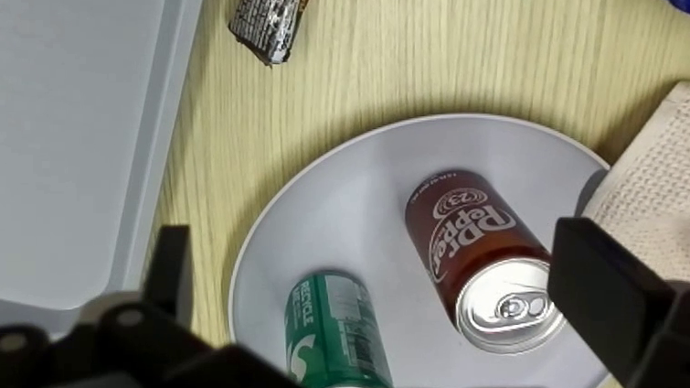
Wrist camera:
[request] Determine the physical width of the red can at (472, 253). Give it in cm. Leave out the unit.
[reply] 5.2
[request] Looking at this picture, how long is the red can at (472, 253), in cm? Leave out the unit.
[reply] 10.9
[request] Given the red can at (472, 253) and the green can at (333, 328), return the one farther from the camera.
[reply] green can
